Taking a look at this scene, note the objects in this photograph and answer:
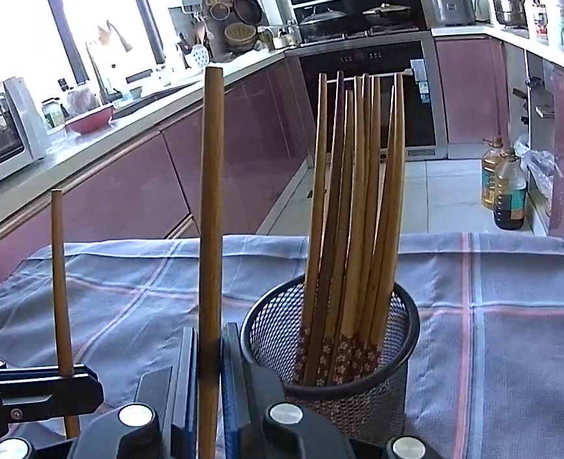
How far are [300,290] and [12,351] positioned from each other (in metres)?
0.349

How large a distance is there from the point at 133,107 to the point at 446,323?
1.509 metres

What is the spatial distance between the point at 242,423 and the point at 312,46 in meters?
2.444

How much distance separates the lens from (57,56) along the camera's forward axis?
1.535 meters

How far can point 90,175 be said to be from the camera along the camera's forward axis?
91.7 cm

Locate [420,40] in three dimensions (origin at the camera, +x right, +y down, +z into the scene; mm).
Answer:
(831, -1058, 1996)

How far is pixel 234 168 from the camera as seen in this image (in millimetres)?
1679

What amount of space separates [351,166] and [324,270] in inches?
2.34

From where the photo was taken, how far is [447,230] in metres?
1.702

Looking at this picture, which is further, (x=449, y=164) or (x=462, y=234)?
(x=449, y=164)

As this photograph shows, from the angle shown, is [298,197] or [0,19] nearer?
[0,19]

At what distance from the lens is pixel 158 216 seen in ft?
3.864

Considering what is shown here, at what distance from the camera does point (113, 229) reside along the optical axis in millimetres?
993

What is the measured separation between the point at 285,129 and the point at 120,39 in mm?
1164

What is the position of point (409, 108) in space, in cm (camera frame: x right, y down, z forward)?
(78.8, -71.6, 224.0)

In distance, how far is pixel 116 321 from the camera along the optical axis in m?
0.380

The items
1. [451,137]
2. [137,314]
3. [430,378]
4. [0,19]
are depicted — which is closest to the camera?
[430,378]

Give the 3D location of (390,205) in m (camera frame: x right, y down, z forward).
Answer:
(0.057, -0.012, 0.202)

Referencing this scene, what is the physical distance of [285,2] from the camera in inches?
102.10

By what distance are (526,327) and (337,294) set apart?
170mm

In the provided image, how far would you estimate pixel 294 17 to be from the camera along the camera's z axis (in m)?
2.532

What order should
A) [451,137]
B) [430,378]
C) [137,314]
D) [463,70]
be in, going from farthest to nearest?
[451,137], [463,70], [137,314], [430,378]

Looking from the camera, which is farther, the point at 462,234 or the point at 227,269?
the point at 227,269
